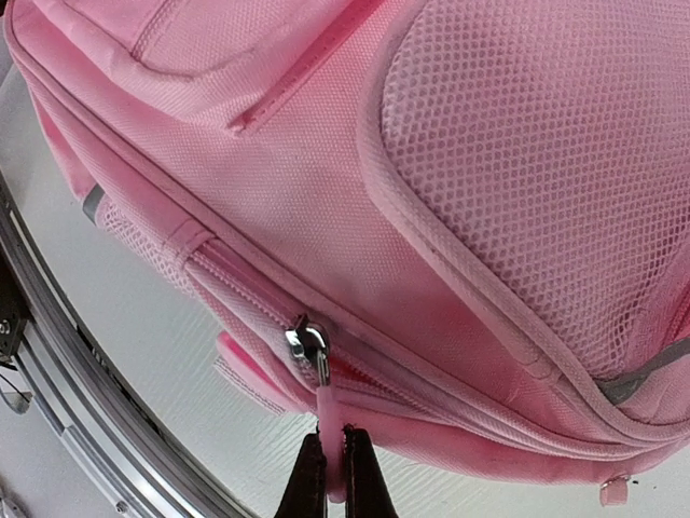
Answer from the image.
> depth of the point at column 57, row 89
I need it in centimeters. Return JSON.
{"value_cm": 9.2}
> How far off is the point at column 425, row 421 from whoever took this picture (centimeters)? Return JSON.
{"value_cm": 9.8}
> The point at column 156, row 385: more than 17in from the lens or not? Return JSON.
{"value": false}
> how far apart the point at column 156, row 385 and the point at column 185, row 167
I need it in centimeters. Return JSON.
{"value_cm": 20.3}
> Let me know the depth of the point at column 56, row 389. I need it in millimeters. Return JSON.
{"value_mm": 250}
